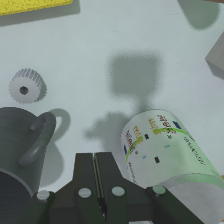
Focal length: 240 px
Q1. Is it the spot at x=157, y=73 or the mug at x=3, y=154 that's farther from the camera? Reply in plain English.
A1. Of the spot at x=157, y=73 and the mug at x=3, y=154, the more distant from the viewpoint is the spot at x=157, y=73.

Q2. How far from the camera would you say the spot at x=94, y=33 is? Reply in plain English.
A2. The distance from the camera to the spot at x=94, y=33 is 0.231 meters.

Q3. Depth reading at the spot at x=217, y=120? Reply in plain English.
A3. Relative to the camera, the spot at x=217, y=120 sits at a depth of 0.299 meters.

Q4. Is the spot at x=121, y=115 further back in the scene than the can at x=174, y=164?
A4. Yes.

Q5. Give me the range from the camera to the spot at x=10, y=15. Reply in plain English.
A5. From the viewpoint of this photo, the spot at x=10, y=15 is 0.212 meters away.

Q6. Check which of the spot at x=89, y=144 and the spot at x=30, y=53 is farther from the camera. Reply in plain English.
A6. As for the spot at x=89, y=144 and the spot at x=30, y=53, the farther away is the spot at x=89, y=144.

